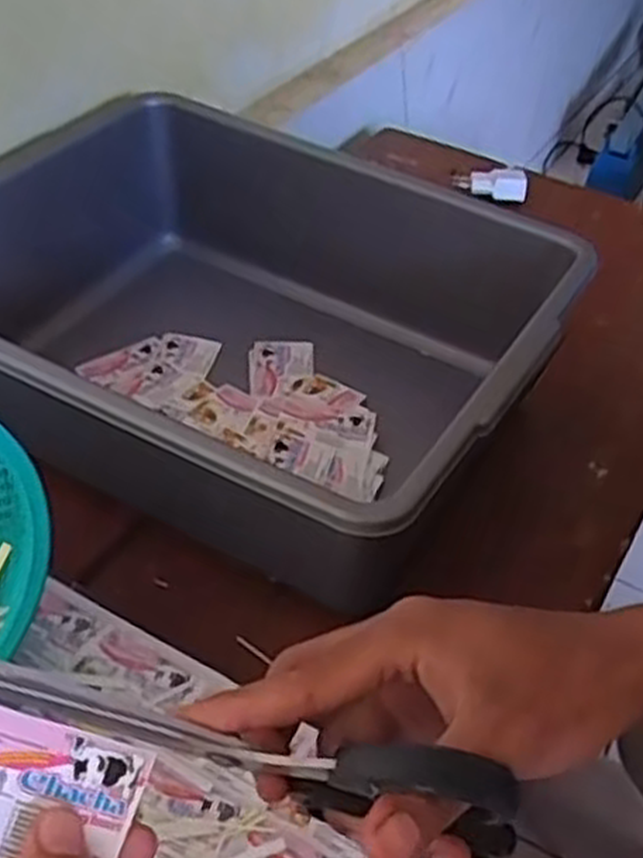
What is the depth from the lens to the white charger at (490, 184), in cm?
90.1
